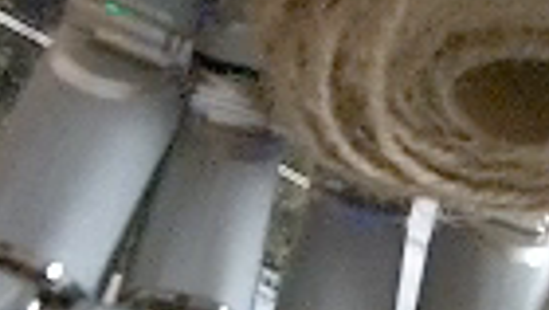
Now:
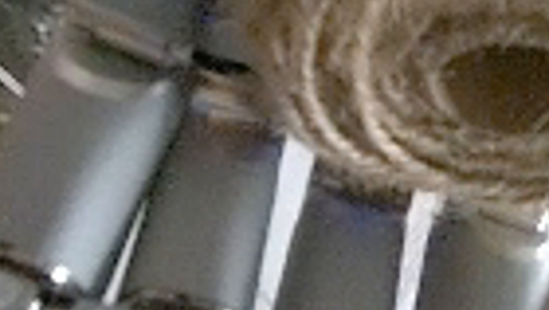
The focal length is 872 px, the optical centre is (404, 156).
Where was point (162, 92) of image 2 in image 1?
moved
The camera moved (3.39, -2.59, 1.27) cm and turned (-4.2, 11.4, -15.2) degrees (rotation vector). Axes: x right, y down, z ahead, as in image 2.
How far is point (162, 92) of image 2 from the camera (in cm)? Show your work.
In image 1: it moved, so can't triangulate
Depth ~ 10.7 cm
